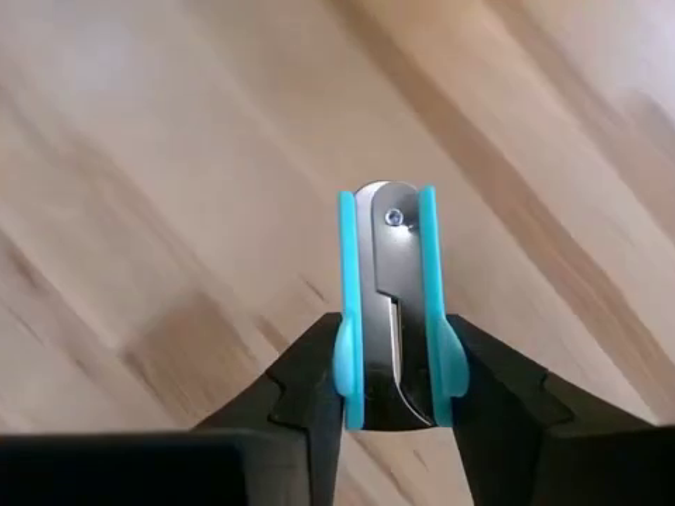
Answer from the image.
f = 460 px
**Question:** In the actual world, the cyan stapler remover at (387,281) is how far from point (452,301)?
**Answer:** Approximately 7.1 centimeters.

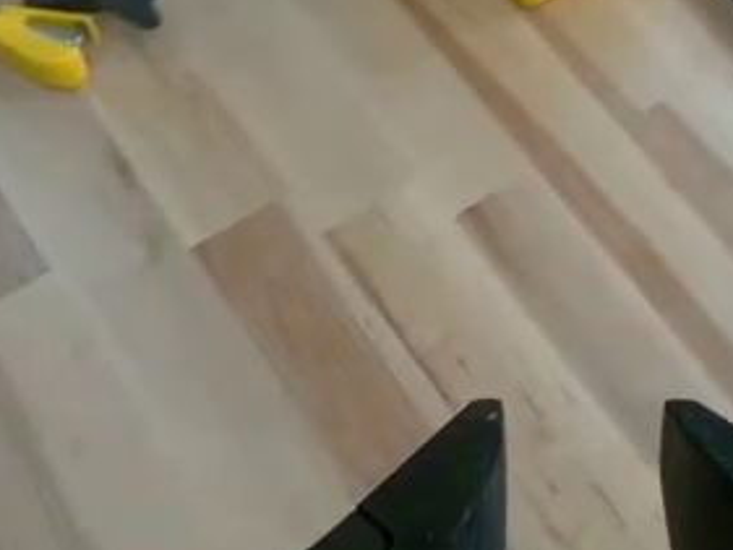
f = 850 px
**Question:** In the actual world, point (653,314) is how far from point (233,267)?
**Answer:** Approximately 16.3 centimeters.

